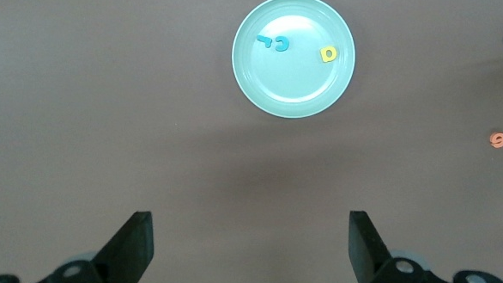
The lateral shift required before the jaws line up with the plate at x=293, y=45 is 0.04m to the right.
The vertical component of the plate at x=293, y=45's offset from the gripper axis, in the wrist image, is 0.11m up.
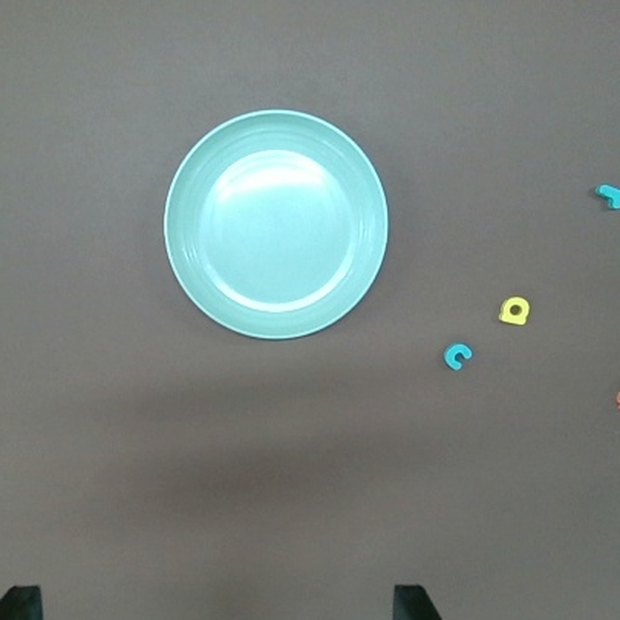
The lateral shift required before the jaws line up with the round pale mint-green plate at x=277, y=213 is 0.03m to the right.
The vertical component of the round pale mint-green plate's offset from the gripper axis, in the wrist image, is 0.17m up.
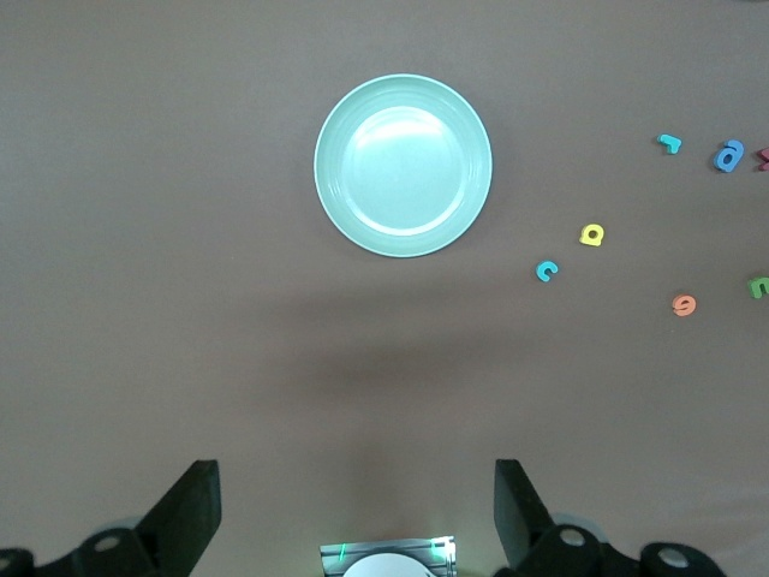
The lateral shift required before the jaws line up with the plate at x=404, y=149 is 0.03m to the right.
The vertical component of the plate at x=404, y=149's offset from the gripper axis, in the wrist image, is 0.19m up.
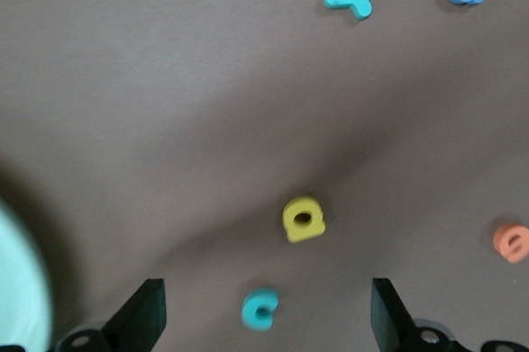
The lateral shift required before the jaws line up with the round pale mint-green plate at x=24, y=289 is 0.14m to the left.
